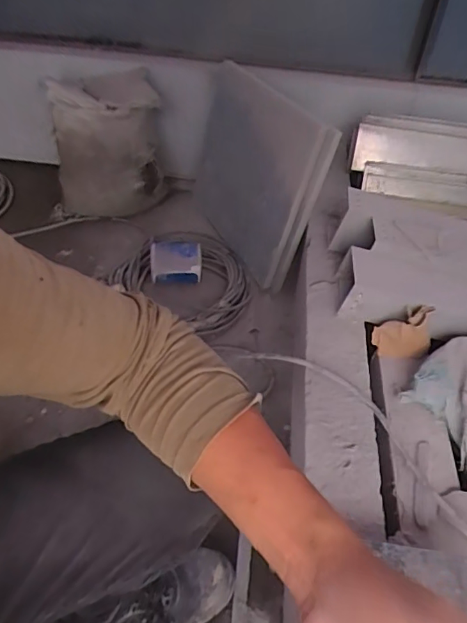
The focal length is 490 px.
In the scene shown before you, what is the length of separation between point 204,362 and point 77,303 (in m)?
0.106

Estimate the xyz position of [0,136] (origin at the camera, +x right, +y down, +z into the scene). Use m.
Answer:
(-0.681, -0.511, 1.434)

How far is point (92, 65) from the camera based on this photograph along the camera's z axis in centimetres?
122.8

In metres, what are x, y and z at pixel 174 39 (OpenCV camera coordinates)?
(-0.146, -0.679, 1.225)

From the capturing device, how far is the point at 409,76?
4.616 ft

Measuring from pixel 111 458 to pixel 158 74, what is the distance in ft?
3.726

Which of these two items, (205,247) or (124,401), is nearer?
(124,401)

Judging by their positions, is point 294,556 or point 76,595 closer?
point 294,556

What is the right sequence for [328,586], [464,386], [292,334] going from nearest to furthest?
1. [328,586]
2. [464,386]
3. [292,334]

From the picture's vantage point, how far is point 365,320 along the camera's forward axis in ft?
3.036

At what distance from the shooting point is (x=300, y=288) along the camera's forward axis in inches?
39.82

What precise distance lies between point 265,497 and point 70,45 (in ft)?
4.263

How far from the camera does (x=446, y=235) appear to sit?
39.58 inches

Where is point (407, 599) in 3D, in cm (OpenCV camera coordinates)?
(8.9, 14.6, 24.9)

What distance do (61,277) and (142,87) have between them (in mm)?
1069

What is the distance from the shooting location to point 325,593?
0.268 m

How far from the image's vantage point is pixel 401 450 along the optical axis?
0.761 m

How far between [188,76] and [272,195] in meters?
0.402

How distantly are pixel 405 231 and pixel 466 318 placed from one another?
0.676 ft

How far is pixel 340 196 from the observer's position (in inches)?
48.21

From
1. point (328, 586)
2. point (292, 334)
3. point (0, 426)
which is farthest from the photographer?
point (292, 334)

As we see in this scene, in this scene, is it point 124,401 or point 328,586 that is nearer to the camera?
point 328,586

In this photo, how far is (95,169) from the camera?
4.261ft
